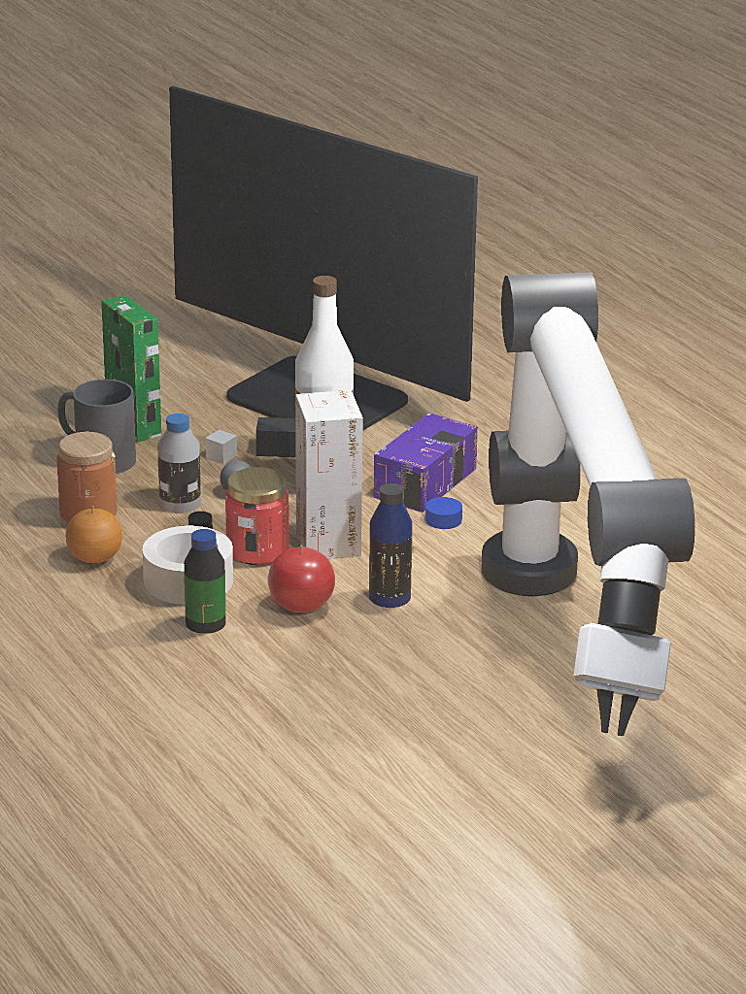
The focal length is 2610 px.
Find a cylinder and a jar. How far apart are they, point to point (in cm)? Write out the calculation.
Cylinder: pixel (444, 513), depth ~ 337.3 cm
Jar: pixel (85, 474), depth ~ 332.9 cm
Gap in the image plane ~ 46.2 cm
Depth gap = 337.3 - 332.9 = 4.4 cm
Total distance = sqrt(gap in the image plane**2 + depth gap**2) = sqrt(46.2**2 + 4.4**2) = 46.4 cm
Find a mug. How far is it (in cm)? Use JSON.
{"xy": [104, 416], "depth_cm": 345.4}
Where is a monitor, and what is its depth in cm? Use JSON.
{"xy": [323, 219], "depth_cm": 354.9}
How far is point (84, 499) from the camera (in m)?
3.35
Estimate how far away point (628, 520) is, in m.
2.77
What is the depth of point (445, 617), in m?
3.19
